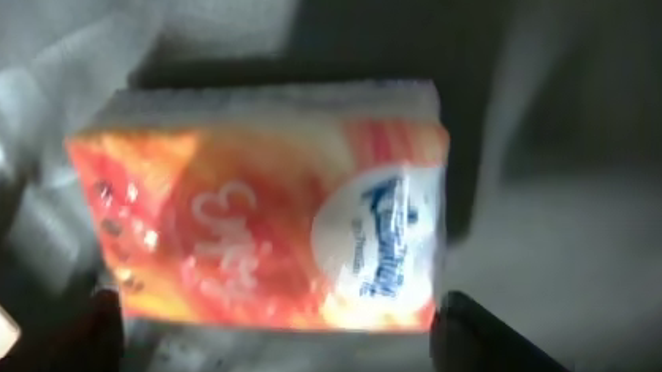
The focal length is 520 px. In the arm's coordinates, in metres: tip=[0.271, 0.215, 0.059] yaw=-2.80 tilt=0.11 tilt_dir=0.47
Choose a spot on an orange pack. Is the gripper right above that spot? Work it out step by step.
Orange pack: pixel (262, 189)
Where the gripper would land: (271, 310)
Gap right in the picture ≈ -0.001 m
Gap up in the picture ≈ 0.026 m
Picture right, in the arm's axes = (cos(yaw), sin(yaw)) = (cos(-2.80), sin(-2.80)) = (-0.942, -0.335)
Picture up, in the arm's axes = (-sin(yaw), cos(yaw)) = (0.335, -0.942)
Move = gap right * picture right + gap up * picture up = -0.001 * (-0.942, -0.335) + 0.026 * (0.335, -0.942) = (0.010, -0.024) m
Target = tip + move = (0.271, 0.215) + (0.010, -0.024) = (0.281, 0.191) m
Distance to move = sqrt(0.010^2 + (-0.024)^2) = 0.026 m
Lined up (within 0.02 m)? 0.026 >= 0.02, so no
